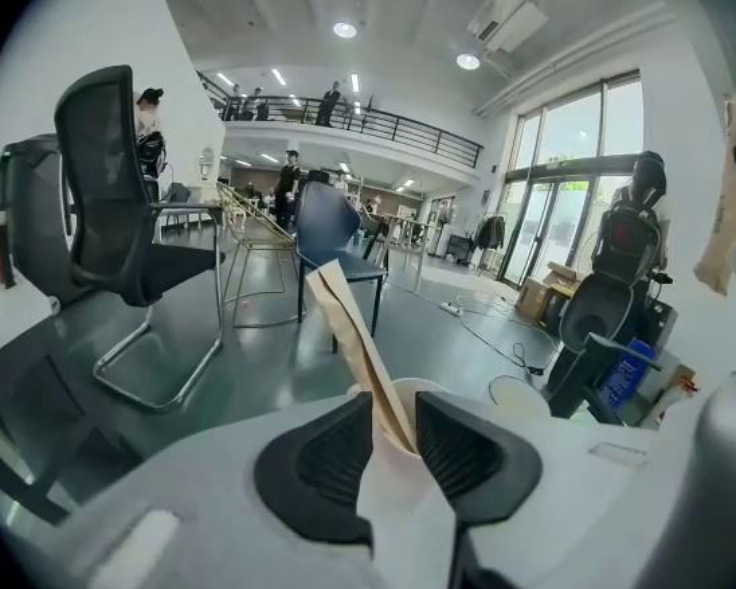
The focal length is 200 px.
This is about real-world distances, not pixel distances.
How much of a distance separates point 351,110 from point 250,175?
445.5cm

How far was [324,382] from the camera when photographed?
2.781 ft

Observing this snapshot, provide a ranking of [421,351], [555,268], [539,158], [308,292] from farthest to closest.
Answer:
[539,158] → [555,268] → [308,292] → [421,351]

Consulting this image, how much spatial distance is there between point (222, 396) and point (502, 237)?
519.0cm

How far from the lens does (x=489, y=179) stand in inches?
171.49

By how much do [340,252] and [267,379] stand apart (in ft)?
2.797

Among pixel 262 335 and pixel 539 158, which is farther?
pixel 539 158

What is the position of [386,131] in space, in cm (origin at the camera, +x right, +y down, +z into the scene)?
(39.9, -448.5, 464.4)

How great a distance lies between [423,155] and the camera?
15.486ft

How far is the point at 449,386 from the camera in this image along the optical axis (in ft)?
3.108

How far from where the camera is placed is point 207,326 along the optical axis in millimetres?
1012

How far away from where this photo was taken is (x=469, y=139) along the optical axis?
464.2 centimetres

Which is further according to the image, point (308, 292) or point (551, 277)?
point (551, 277)

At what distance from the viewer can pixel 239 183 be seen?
6.602 meters

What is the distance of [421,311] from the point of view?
1788 millimetres

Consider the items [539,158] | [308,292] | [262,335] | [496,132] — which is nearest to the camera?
[262,335]

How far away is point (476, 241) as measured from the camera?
439.9 centimetres

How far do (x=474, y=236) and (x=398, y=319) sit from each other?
4480 millimetres

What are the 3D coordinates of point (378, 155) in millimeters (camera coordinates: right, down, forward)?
(201, -3712, 4770)

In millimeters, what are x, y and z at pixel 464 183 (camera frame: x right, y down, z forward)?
(2787, -3325, 5142)

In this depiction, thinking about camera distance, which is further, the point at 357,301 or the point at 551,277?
the point at 551,277

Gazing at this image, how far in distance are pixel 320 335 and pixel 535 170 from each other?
511.5 cm

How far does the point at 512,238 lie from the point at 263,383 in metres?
4.980
